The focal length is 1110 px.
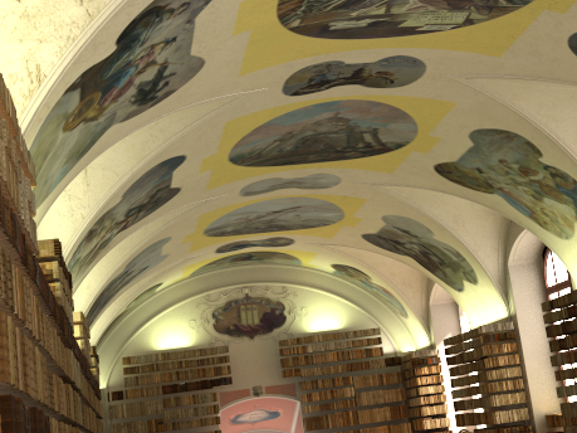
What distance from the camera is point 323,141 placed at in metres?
22.8

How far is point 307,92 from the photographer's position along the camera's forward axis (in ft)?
62.9

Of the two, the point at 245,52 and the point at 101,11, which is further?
the point at 245,52

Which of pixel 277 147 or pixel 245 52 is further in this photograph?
pixel 277 147

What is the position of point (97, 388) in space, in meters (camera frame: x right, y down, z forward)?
(-5.12, 4.59, 30.37)

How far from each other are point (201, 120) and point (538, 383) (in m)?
13.5

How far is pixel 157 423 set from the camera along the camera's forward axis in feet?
116

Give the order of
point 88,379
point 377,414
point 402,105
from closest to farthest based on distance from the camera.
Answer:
point 402,105 < point 88,379 < point 377,414

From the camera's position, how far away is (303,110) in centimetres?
2025

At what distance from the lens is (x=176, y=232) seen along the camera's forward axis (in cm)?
2789

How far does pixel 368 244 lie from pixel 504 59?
15.2 m

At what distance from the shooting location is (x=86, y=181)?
741 inches

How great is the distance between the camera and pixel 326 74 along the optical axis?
1839cm

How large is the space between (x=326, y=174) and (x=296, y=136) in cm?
369

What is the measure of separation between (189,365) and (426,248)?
31.9 ft

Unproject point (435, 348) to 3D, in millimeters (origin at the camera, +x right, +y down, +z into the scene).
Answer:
(4714, 4189, 35920)

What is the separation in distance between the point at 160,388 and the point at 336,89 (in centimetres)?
1870

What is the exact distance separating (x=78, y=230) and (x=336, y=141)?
241 inches

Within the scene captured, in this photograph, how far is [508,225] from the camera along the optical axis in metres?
28.1

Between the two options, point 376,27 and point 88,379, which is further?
point 88,379

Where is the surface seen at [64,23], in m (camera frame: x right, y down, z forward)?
(-2.29, -1.98, 11.36)

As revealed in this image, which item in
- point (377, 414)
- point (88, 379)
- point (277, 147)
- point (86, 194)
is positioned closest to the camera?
point (86, 194)

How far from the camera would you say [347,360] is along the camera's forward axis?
123 feet
